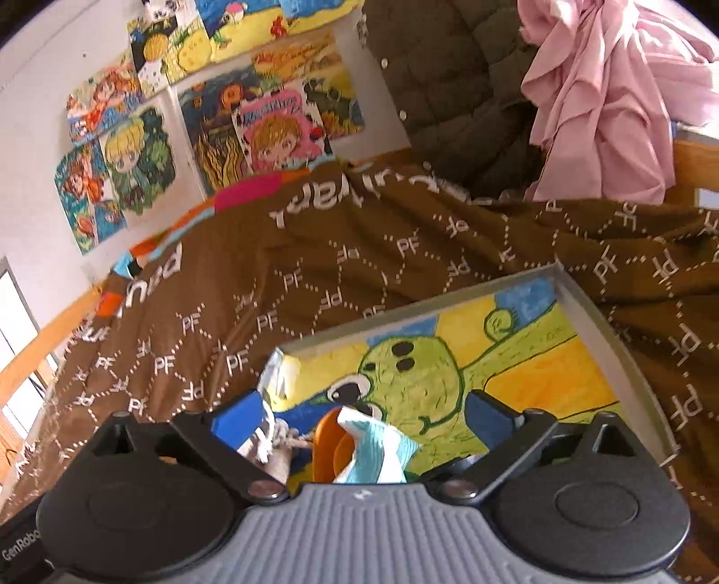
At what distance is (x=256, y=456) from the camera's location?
259 millimetres

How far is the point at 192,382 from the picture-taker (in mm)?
411

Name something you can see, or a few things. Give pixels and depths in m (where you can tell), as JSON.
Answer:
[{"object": "shallow grey box", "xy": [602, 324], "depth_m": 0.237}, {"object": "wooden bed rail", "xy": [50, 337]}, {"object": "pouch", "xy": [279, 452], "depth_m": 0.261}]

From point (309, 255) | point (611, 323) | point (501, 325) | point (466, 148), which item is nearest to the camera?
point (611, 323)

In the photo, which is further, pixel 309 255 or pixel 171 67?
pixel 171 67

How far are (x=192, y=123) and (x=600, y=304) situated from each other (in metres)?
1.09

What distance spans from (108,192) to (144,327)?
0.73 m

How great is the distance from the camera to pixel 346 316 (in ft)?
1.42

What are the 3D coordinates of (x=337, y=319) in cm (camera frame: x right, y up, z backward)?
(-3.5, -0.9, -43.4)

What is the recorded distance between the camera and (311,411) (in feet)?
1.14

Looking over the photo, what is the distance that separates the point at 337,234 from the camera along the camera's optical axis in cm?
49.4

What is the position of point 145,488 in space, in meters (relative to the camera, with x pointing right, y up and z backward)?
(-0.042, -0.034, -0.047)

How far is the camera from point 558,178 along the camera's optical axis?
34.7cm

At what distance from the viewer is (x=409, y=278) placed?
16.89 inches

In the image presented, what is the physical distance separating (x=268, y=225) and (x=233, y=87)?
2.055 ft

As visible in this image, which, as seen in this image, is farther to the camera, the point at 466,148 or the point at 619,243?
the point at 466,148

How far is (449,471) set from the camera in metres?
0.20

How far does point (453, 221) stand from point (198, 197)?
0.83m
